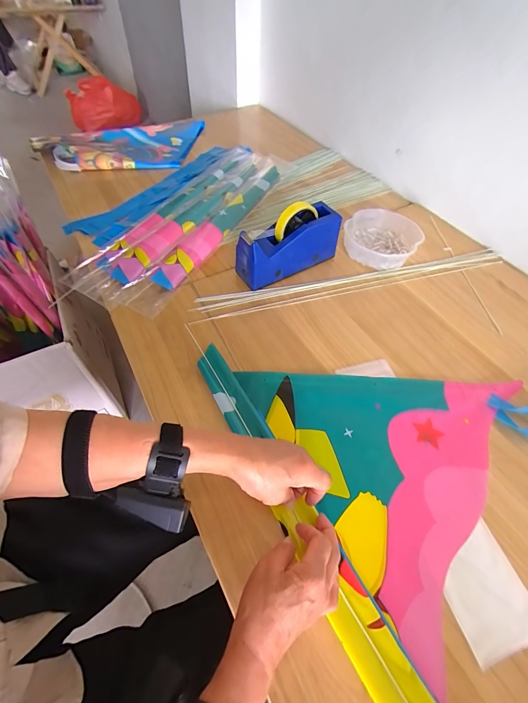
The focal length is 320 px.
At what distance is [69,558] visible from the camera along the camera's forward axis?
0.346 m

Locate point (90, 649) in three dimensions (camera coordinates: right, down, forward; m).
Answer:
(-0.187, 0.323, 0.344)

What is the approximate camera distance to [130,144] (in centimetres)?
99.8

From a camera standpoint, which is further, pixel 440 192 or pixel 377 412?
pixel 440 192

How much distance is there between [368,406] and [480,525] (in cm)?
18.7

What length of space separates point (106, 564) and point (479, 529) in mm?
441

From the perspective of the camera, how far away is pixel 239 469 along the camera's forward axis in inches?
12.21

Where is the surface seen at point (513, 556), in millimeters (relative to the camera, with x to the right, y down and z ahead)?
(288, 237, 367)

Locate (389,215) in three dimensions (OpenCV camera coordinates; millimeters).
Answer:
(277, -301, 700)

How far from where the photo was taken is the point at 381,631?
12.63 inches

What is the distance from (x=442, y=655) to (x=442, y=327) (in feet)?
1.492

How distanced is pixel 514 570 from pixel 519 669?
8.6 cm

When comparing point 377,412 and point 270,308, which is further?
point 270,308

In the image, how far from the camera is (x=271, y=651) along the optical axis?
0.847 ft

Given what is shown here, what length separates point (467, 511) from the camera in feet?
1.284

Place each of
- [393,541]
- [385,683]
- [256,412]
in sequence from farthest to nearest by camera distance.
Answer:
[256,412]
[393,541]
[385,683]

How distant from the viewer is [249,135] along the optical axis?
112.9 centimetres

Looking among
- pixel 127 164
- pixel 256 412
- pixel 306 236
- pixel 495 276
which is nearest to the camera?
pixel 256 412

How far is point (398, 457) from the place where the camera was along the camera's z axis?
42.8 centimetres

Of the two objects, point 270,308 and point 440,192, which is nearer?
point 270,308

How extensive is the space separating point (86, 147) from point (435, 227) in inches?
37.72

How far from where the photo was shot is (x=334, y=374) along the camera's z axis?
0.495 m

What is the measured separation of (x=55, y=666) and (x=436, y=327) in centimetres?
67.2
